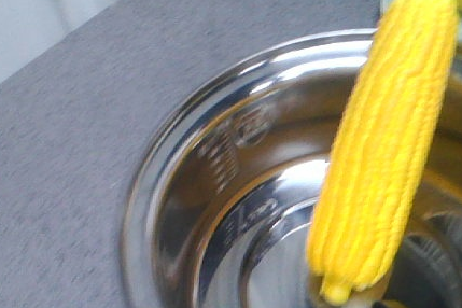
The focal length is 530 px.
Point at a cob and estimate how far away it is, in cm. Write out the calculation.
Pixel: (385, 134)
Endpoints: (341, 123), (428, 148)
Apparent size = √((428 - 341)² + (148 - 123)²) = 91 px
Physical size ≈ 4.5 cm
Depth = focal length × physical size / apparent size = 530 × 4.5 / 91 = 26.2 cm
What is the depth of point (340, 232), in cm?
28.1
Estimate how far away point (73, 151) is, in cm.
47.8
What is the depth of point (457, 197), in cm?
31.9
